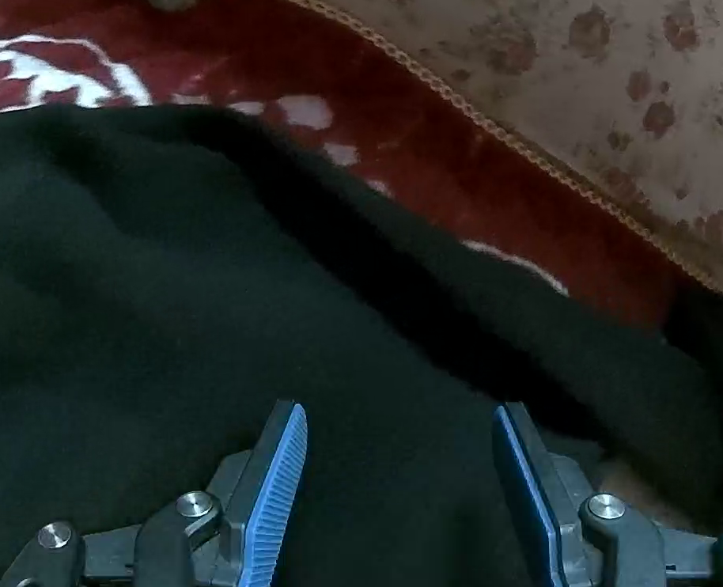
the surface at (111, 236) camera distance (metres): 0.136
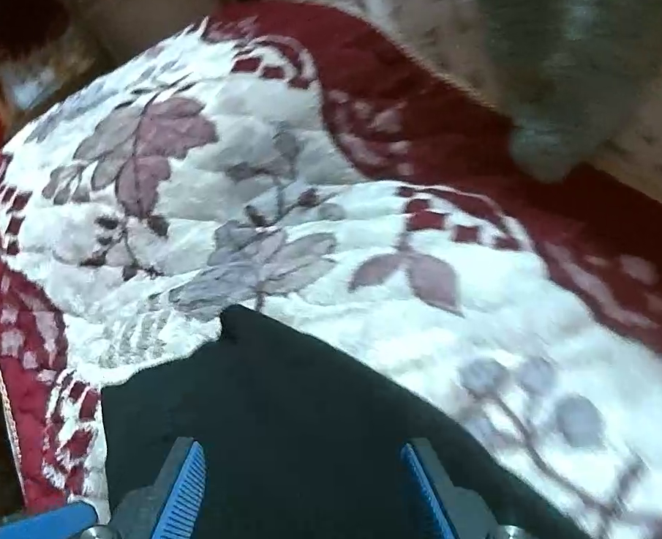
the surface at (47, 194) camera distance (metres): 0.373
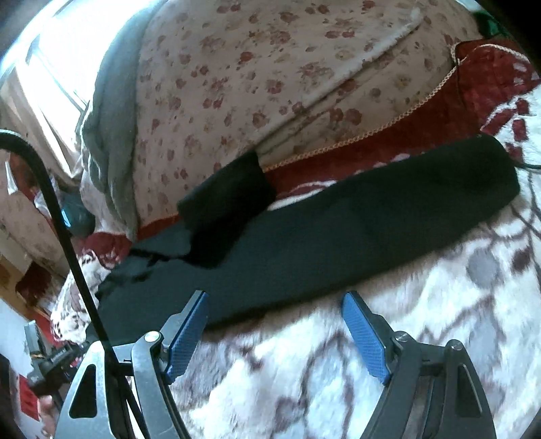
the surface at (185, 272) camera distance (metres): 0.211
